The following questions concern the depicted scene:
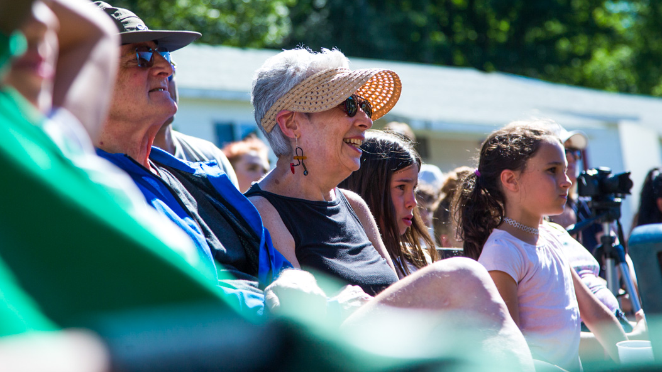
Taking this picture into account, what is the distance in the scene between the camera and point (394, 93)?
3.64 metres

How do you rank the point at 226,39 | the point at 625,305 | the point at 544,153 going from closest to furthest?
1. the point at 544,153
2. the point at 625,305
3. the point at 226,39

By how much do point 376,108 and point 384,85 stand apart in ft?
0.46

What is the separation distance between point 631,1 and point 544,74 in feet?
17.6

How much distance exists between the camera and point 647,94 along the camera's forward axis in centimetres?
3255

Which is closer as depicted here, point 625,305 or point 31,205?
point 31,205

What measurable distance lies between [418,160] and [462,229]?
0.63 metres

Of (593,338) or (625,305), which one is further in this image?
(625,305)

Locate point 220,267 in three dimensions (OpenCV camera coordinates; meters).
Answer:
(-0.36, 0.27, 2.31)

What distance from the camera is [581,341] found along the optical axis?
357cm

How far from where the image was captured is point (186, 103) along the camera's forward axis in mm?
10614

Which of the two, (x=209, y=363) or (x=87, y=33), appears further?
(x=87, y=33)

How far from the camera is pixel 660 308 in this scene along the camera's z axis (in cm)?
129

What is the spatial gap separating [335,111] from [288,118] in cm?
21

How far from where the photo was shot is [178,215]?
7.61 ft

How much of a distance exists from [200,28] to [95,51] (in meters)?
19.6

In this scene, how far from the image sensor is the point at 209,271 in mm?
2034

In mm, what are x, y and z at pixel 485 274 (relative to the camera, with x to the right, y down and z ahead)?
(402, 231, 1843)

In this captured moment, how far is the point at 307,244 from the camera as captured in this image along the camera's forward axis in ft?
9.12

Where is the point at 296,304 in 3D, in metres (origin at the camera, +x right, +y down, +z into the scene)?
(-0.09, 0.31, 1.86)

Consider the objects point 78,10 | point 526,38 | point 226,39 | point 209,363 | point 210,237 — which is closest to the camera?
point 209,363

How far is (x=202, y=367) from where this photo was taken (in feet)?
2.57

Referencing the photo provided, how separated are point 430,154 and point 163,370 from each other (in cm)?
1280
